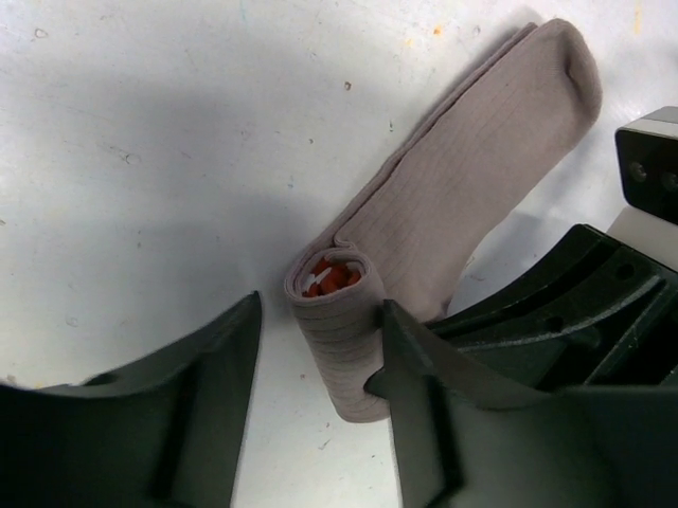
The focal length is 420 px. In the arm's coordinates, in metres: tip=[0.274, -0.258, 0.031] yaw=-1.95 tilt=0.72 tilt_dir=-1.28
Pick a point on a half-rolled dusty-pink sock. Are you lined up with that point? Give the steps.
Half-rolled dusty-pink sock: at (519, 113)
Spot straight below the gripper: (321, 305)
Offset right in the image ≈ 0.117 m
Offset up in the image ≈ 0.056 m
Image right, in the arm's axes = (cos(yaw), sin(yaw)) = (cos(-1.95), sin(-1.95)) = (-0.370, -0.929)
Image up, in the arm's axes = (-sin(yaw), cos(yaw)) = (0.929, -0.370)
Move = offset right × image right + offset up × image up = 0.117 × (-0.370, -0.929) + 0.056 × (0.929, -0.370) = (0.009, -0.129) m
New position = tip + move = (0.274, -0.258) + (0.009, -0.129) = (0.283, -0.387) m
Distance to move = √(0.009² + (-0.129)²) = 0.129 m
Lined up (within 0.02 m)? 0.129 ≥ 0.02, so no
